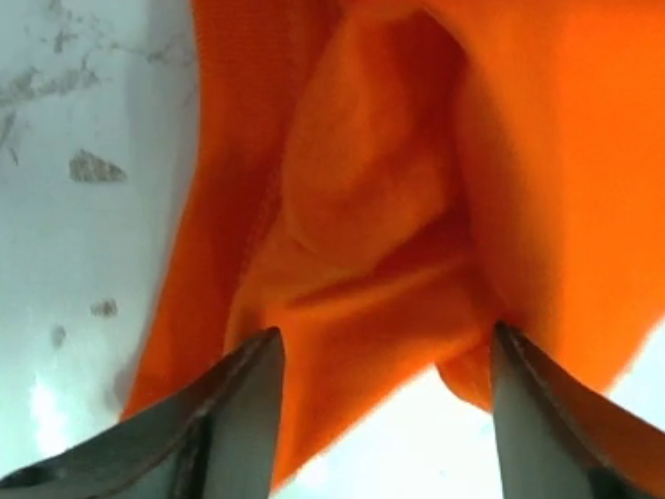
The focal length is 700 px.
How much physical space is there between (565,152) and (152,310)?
0.10 m

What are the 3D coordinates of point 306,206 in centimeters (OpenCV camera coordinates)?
(-0.5, -0.8, 12.9)

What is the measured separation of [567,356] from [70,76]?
116mm

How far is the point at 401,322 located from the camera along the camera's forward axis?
158mm

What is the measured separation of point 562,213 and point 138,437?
0.09 meters

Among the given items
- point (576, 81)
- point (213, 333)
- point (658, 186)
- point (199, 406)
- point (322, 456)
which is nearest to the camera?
point (199, 406)

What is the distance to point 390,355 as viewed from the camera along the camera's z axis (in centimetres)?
16.2

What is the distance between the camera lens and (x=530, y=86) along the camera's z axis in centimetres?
11.6

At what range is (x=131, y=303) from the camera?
6.29 inches

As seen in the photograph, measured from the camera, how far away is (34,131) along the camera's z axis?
13.3cm

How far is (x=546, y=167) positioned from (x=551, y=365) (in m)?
0.04

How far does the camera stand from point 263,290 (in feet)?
0.47

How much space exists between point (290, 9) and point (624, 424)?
9.0 cm

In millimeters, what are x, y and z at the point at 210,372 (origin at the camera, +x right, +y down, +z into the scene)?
(-20, 20, 115)

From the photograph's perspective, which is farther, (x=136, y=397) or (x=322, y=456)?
(x=322, y=456)

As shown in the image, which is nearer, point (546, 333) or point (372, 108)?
point (372, 108)

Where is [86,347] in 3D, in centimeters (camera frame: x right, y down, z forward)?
(-5.5, 2.2, 16.2)

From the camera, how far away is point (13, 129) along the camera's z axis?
0.13 metres

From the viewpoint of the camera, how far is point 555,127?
12.2cm

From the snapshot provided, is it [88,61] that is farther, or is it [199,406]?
[88,61]

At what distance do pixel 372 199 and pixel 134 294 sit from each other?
6.2cm

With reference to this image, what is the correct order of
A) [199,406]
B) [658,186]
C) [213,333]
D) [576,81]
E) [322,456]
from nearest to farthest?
[199,406]
[576,81]
[658,186]
[213,333]
[322,456]

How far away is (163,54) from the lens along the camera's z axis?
0.13 m
